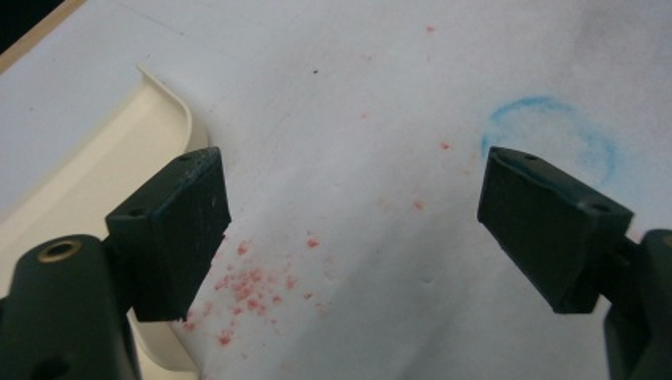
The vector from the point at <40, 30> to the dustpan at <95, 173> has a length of 275 mm.
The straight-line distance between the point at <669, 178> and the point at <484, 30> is 98 mm.
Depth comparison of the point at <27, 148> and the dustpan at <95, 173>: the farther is the point at <27, 148>.
